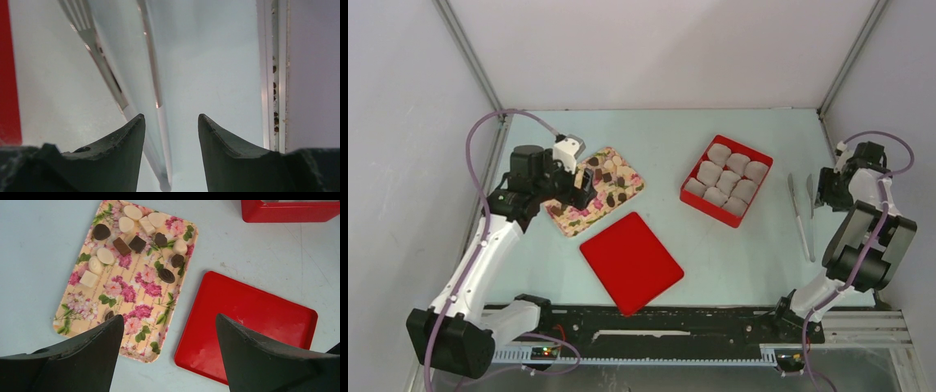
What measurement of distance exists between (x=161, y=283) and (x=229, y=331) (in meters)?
0.250

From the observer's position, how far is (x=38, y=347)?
0.333m

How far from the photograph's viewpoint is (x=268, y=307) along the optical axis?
35.4 cm

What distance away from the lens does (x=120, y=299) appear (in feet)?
1.131

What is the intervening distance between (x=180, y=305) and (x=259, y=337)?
26.2 cm

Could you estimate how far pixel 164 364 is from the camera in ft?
1.107

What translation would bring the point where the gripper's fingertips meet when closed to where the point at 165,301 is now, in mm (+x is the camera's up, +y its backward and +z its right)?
(6, -199, -9)

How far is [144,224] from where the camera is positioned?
35.1cm

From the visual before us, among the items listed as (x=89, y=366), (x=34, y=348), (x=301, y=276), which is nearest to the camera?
(x=89, y=366)

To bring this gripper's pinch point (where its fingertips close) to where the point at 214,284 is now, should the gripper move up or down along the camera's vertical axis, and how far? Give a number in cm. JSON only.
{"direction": "up", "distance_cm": 4.2}

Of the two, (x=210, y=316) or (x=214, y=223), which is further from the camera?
(x=214, y=223)

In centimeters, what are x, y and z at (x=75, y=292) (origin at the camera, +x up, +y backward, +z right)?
(0.8, -34.5, -19.2)

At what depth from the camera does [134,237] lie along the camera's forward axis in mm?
342

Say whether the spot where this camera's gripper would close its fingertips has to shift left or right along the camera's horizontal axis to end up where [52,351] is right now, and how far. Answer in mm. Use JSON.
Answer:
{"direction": "left", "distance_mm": 48}

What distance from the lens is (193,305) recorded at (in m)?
0.347

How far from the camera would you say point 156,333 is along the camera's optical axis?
34.2 centimetres

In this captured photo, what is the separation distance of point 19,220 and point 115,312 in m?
0.283

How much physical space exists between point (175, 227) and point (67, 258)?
0.771 ft

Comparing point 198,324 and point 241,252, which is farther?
point 241,252

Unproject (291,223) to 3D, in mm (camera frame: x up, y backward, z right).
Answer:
(162, -380, 267)

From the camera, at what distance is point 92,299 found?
0.343 meters

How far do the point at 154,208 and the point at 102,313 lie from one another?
249 mm

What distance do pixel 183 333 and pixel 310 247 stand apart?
1.107ft

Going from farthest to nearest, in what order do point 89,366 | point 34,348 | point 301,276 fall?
point 301,276, point 34,348, point 89,366

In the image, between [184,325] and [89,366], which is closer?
[89,366]

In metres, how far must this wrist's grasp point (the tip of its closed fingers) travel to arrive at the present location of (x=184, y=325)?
0.204

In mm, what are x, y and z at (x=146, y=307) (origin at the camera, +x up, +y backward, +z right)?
(-23, -345, -49)
